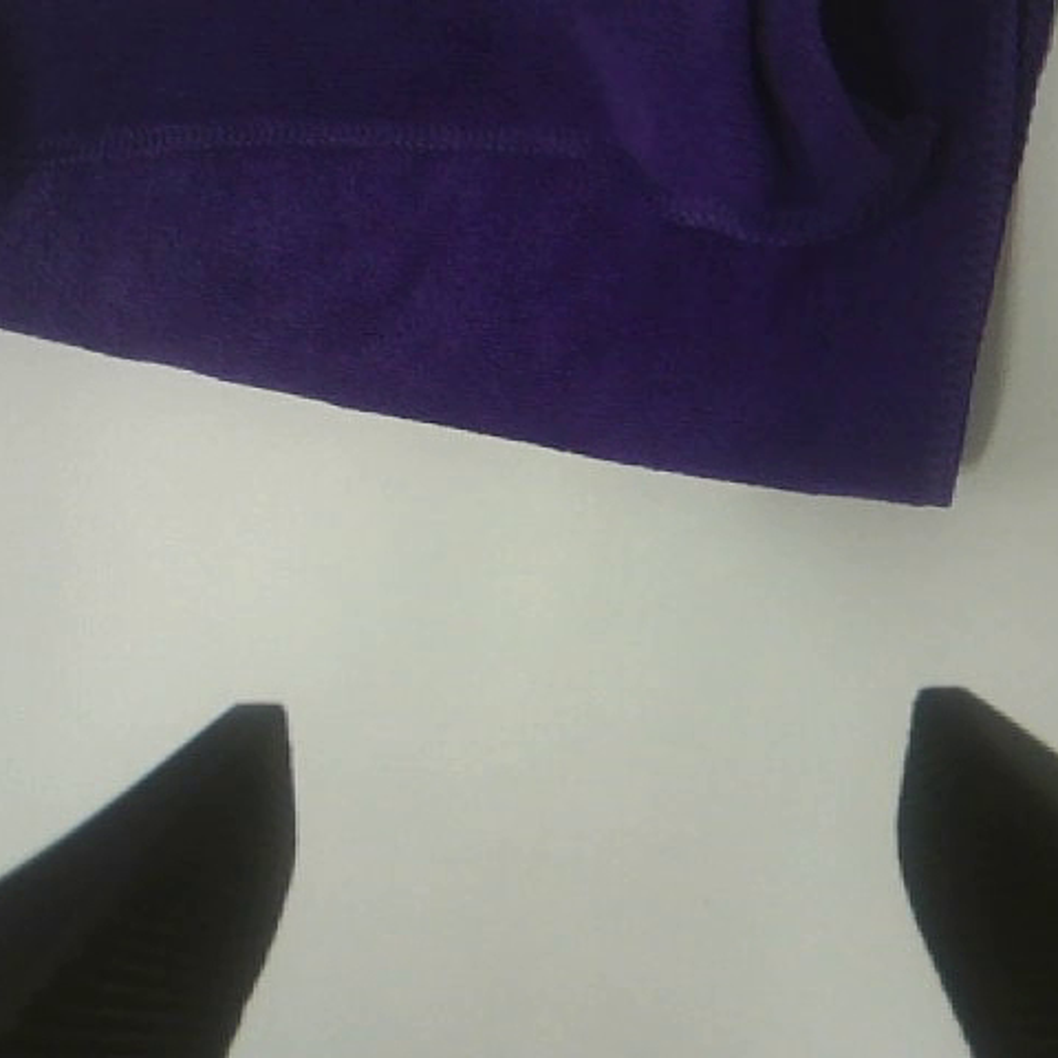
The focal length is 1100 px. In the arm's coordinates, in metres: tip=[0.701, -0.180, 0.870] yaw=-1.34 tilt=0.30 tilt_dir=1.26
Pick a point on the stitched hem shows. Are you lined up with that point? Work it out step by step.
Stitched hem shows: pixel (437, 245)
Going straight down, the gripper lands at: (727, 516)
Gap right in the image ≈ -0.066 m
Gap up in the image ≈ 0.058 m
Image right, in the arm's axes = (cos(yaw), sin(yaw)) = (cos(-1.34), sin(-1.34)) = (0.229, -0.973)
Image up, in the arm's axes = (-sin(yaw), cos(yaw)) = (0.973, 0.229)
Move = gap right × image right + gap up × image up = -0.066 × (0.229, -0.973) + 0.058 × (0.973, 0.229) = (0.041, 0.077) m
Target = tip + move = (0.701, -0.180) + (0.041, 0.077) = (0.742, -0.103) m
Length of the move = √(0.041² + 0.077²) = 0.087 m
Lined up (within 0.02 m)? 0.087 ≥ 0.02, so no
